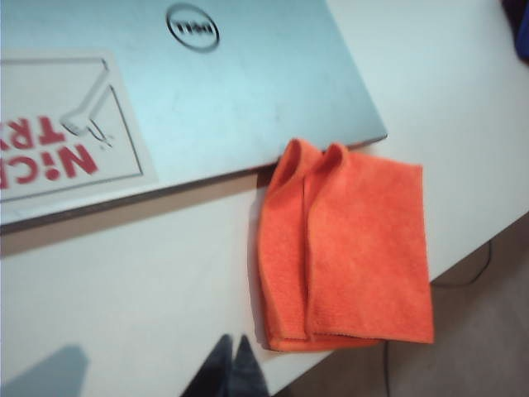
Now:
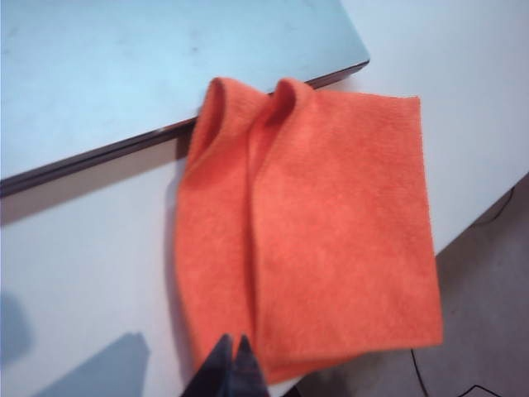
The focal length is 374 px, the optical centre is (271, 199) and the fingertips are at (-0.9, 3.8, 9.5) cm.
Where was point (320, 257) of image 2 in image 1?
[351, 266]
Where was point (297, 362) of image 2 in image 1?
[334, 335]
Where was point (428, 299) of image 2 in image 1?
[424, 309]
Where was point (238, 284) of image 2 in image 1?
[295, 276]
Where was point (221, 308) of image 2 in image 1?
[284, 291]
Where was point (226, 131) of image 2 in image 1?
[297, 173]
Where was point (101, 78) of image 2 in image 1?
[221, 129]
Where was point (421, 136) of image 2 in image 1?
[422, 192]
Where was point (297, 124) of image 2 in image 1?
[337, 174]
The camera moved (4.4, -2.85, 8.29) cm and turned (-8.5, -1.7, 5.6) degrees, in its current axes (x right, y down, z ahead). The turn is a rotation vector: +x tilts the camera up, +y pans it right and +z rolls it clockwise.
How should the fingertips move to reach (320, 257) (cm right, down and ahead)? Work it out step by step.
In image 1: (351, 266)
Lens distortion: small
Corrected for the turn = (351, 266) rotated by (8.5, 1.7, -5.6) degrees = (365, 202)
Shift in y = 202 − 257 = -55 px
Pixels from centre = 202 − 199 = 3 px
Depth = (focal length × move down − pixels from centre × move ahead) / shift = (374 × (-2.85) − 3 × 8.29) / (-55) = (-1065.9 − 24.87) / (-55) = -1090.77 / (-55) = 19.8 cm
Right of the camera = (x − centre x) × depth / focal length = (320 − 271) × 19.8 / 374 = 2.6 cm
Down from the camera = (y − centre y) × depth / focal length = (257 − 199) × 19.8 / 374 = 3.1 cm
From the fingertips = (right, down, depth) − fingertips = (2.6, 3.1, 19.8) − (-0.9, 3.8, 9.5) = (3.5, -0.7, 10.3) cm
Between the fingers? no
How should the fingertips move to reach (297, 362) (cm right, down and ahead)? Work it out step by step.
In image 1: (334, 335)
Lens distortion: small
Corrected for the turn = (334, 335) rotated by (8.5, 1.7, -5.6) degrees = (353, 269)
Shift in y = 269 − 362 = -93 px
Pixels from centre = 269 − 199 = 70 px
Depth = (focal length × move down − pixels from centre × move ahead) / shift = (374 × (-2.85) − 70 × 8.29) / (-93) = (-1065.9 − 580.3) / (-93) = -1646.2 / (-93) = 17.7 cm
Right of the camera = (x − centre x) × depth / focal length = (297 − 271) × 17.7 / 374 = 1.2 cm
Down from the camera = (y − centre y) × depth / focal length = (362 − 199) × 17.7 / 374 = 7.7 cm
From the fingertips = (right, down, depth) − fingertips = (1.2, 7.7, 17.7) − (-0.9, 3.8, 9.5) = (2.1, 3.9, 8.2) cm
Between the fingers? no
